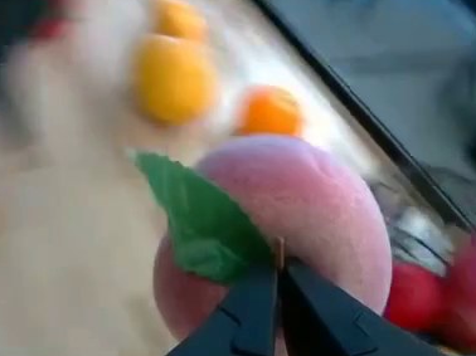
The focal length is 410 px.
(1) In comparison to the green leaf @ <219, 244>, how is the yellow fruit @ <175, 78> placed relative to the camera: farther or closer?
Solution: farther
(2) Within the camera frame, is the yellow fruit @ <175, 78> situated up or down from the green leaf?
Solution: up
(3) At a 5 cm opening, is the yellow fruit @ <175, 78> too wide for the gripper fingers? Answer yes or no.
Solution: Yes.
